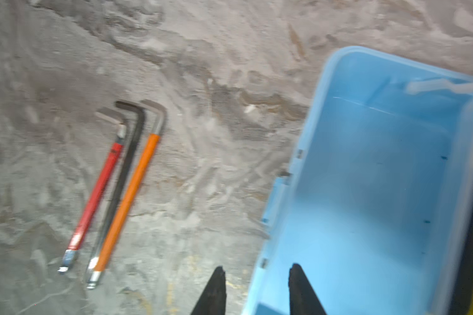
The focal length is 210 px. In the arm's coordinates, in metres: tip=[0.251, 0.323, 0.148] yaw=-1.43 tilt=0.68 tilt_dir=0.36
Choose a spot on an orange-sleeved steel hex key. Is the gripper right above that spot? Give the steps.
Orange-sleeved steel hex key: pixel (152, 106)
Spot straight below the gripper: (266, 246)
Offset right in the image ≈ -0.149 m
Offset up in the image ≈ 0.143 m
Image right, in the arm's axes = (cos(yaw), sin(yaw)) = (cos(-1.43), sin(-1.43)) = (0.140, -0.990)
Image up, in the arm's axes = (-sin(yaw), cos(yaw)) = (0.990, 0.140)
Move = offset right × image right + offset up × image up = -0.149 × (0.140, -0.990) + 0.143 × (0.990, 0.140) = (0.121, 0.168) m
New position = tip + move = (0.251, 0.323) + (0.121, 0.168) = (0.372, 0.491) m
Distance to move = √(0.121² + 0.168²) = 0.207 m
Lined up (within 0.02 m)? 0.207 ≥ 0.02, so no
